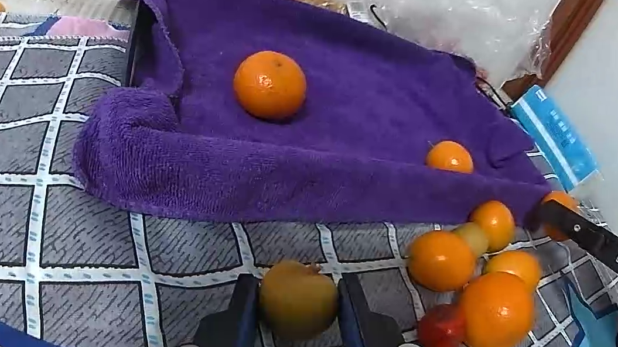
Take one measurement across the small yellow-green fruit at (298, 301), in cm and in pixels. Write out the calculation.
Real size ≈ 2.6 cm
Edges: (298, 261), (298, 341)
Size in the image = 341 - 261 = 80 px
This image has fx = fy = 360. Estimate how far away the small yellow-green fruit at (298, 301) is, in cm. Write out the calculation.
Distance = focal length × real size / size in the image = 360 × 2.6 / 80 = 11.7 cm
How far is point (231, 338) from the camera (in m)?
0.08
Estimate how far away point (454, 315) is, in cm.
14.3
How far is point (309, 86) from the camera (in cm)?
25.2
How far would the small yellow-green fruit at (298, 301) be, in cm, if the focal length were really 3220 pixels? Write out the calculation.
Distance = focal length × real size / size in the image = 3220 × 2.6 / 80 = 104.7 cm
